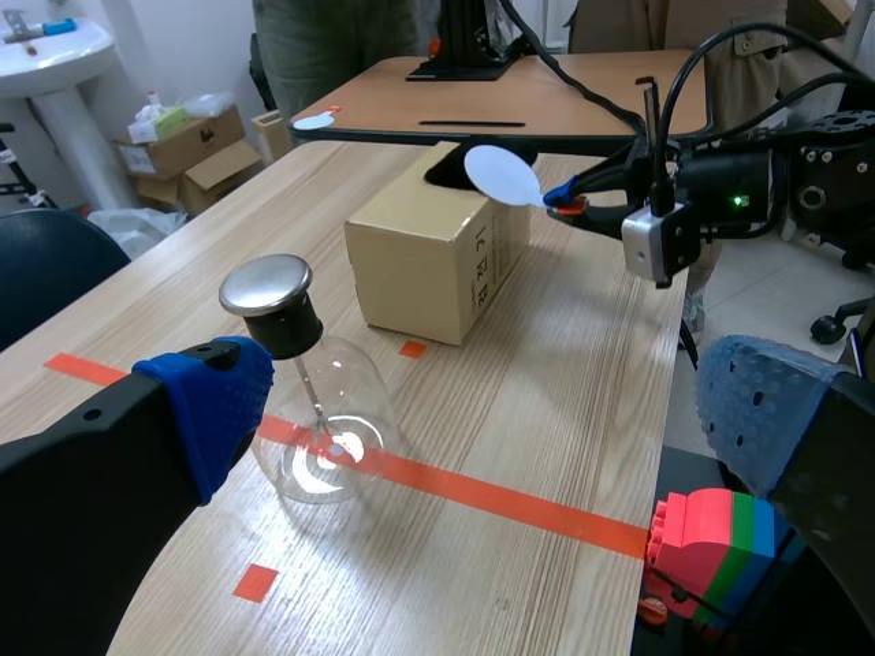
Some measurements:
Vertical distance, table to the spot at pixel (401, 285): 2.0 inches.
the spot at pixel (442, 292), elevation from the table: 2.1 inches.
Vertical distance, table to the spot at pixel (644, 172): 5.2 inches.
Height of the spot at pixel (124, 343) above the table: 0.0 inches.
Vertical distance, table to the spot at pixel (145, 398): 9.9 inches.
